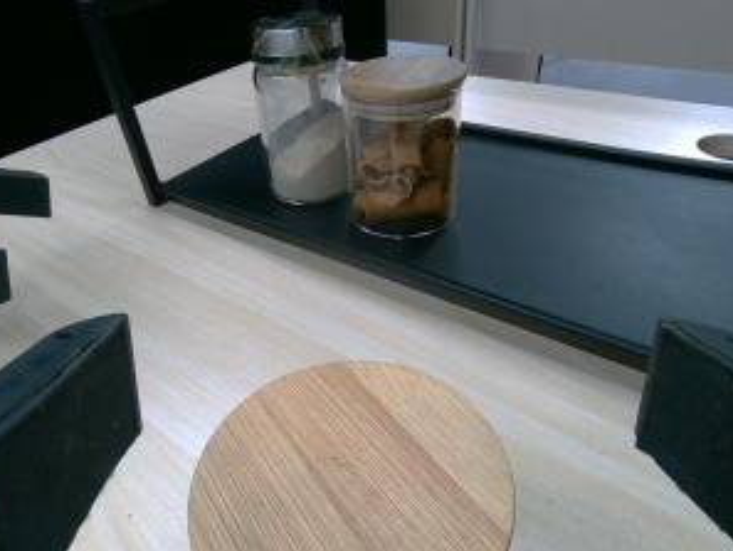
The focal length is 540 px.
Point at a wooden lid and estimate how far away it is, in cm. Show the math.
Position in the image: (396, 80)
Opposite edges: (341, 79), (462, 79)
Apparent span = 462 - 341 = 121 px
True span: about 6.5 cm
Distance = focal length * true span / apparent span = 540 * 6.5 / 121 = 29.0 cm
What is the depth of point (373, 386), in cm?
13.2
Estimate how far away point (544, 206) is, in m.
0.340
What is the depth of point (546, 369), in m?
0.237
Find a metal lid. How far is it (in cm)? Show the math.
Position in the image: (297, 40)
Opposite edges: (252, 38), (341, 38)
Apparent span = 341 - 252 = 89 px
True span: about 5.4 cm
Distance = focal length * true span / apparent span = 540 * 5.4 / 89 = 32.8 cm
